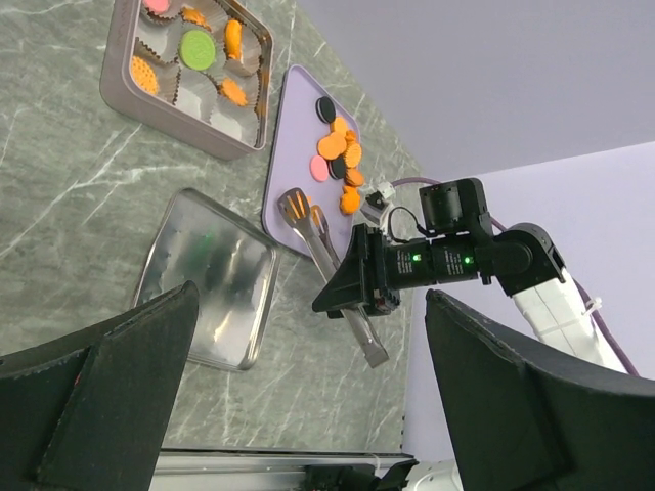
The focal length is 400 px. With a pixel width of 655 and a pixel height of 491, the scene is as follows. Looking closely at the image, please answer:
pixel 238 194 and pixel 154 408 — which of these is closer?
pixel 154 408

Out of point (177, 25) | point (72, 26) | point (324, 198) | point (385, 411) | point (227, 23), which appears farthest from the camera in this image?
point (385, 411)

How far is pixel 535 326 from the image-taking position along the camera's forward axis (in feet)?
1.398

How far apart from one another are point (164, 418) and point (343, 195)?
0.634m

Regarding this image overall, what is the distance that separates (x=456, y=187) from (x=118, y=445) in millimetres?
428

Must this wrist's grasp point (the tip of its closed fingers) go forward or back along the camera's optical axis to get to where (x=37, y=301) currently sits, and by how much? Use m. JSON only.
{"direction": "forward", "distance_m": 0.195}

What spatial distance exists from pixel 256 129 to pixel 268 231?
14.1 centimetres

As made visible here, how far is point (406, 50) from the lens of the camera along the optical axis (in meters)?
0.753

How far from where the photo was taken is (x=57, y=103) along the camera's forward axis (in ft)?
1.216

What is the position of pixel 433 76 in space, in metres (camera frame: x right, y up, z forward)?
(0.215, 0.345, 0.799)

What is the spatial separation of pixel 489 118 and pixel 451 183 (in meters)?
0.520

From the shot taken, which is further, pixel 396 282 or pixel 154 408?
pixel 396 282

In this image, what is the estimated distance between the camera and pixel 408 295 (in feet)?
3.141

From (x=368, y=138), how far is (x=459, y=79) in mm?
212

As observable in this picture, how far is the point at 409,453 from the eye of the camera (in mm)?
896

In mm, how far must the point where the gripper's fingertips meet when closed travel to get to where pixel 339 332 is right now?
574

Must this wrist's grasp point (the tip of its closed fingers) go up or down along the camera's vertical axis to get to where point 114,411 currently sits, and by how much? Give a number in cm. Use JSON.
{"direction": "down", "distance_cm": 2.0}

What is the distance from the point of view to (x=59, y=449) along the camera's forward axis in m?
0.073

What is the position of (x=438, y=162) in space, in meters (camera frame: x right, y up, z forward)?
(0.298, 0.228, 1.060)

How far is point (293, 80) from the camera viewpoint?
0.661 meters

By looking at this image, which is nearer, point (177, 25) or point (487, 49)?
point (177, 25)

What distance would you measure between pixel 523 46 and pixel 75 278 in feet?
2.539

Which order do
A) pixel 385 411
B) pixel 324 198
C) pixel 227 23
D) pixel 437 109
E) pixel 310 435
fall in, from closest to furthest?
1. pixel 227 23
2. pixel 310 435
3. pixel 324 198
4. pixel 385 411
5. pixel 437 109

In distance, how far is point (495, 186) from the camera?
1.033 metres

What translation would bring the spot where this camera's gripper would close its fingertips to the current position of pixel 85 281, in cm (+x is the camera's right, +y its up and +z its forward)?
(-22.2, -1.4, 22.8)

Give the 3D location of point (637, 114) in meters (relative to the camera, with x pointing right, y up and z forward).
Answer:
(0.624, 0.269, 0.795)

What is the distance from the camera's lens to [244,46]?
0.543 metres
